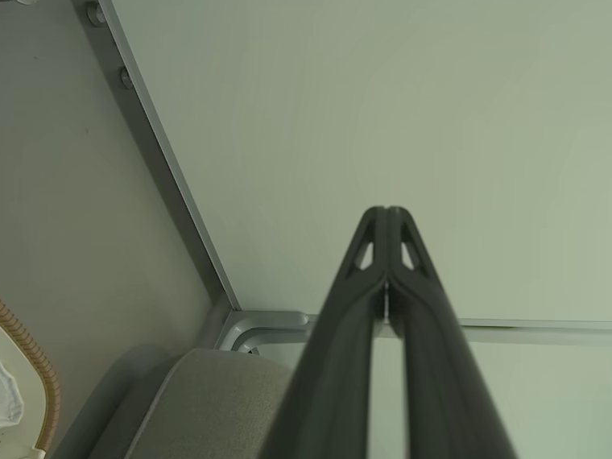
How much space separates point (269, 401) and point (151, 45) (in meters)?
0.562

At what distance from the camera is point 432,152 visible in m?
0.602

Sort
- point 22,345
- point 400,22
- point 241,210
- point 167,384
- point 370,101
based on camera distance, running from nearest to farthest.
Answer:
1. point 22,345
2. point 400,22
3. point 370,101
4. point 167,384
5. point 241,210

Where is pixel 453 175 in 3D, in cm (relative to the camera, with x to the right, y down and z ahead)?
(24.6, -9.0, 61.8)

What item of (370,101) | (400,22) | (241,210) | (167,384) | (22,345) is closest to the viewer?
(22,345)

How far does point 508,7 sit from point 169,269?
77.1 cm

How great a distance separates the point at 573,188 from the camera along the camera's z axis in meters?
0.561

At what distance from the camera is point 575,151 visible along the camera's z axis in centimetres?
52.2

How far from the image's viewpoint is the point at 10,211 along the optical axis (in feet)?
1.820

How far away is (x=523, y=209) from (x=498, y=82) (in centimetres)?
23.4

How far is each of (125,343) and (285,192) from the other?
1.261ft

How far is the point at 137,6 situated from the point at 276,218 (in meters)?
0.403

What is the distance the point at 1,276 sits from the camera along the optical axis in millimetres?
547

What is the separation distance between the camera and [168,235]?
85.9 centimetres

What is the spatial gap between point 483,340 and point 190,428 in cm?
60.0

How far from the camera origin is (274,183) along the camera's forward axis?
2.362 feet

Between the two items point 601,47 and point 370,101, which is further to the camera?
point 370,101

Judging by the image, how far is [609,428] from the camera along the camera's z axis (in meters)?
0.939

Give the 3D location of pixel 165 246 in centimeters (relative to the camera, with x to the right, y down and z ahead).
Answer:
(-27.6, 3.1, 85.1)

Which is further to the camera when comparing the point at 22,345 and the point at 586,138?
the point at 586,138

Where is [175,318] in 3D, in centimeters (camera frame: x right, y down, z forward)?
(-26.5, 18.3, 89.1)

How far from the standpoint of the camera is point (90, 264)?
2.225 feet

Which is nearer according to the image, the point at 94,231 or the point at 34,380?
the point at 34,380
